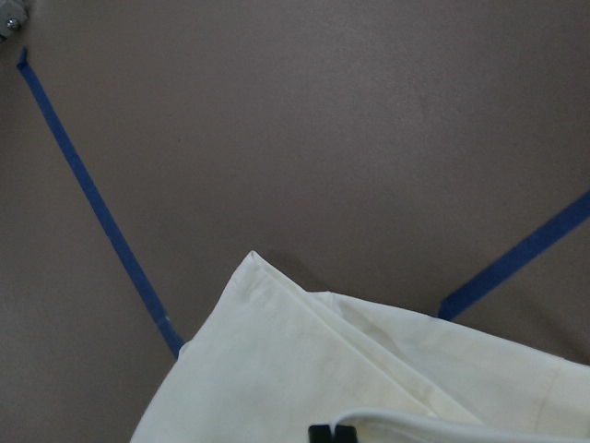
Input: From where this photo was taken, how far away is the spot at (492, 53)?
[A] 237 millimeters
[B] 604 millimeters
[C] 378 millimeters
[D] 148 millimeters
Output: [A] 237 millimeters
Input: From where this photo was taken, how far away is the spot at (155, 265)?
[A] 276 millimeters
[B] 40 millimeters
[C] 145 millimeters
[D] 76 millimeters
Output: [A] 276 millimeters
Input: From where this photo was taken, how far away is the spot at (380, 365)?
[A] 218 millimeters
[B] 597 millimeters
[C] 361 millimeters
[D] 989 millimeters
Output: [A] 218 millimeters
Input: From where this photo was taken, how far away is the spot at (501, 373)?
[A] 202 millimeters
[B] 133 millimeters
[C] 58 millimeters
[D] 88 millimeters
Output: [A] 202 millimeters
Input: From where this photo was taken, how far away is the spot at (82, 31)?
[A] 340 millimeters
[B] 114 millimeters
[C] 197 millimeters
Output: [A] 340 millimeters
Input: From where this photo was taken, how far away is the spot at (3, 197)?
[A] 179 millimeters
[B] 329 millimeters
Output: [B] 329 millimeters
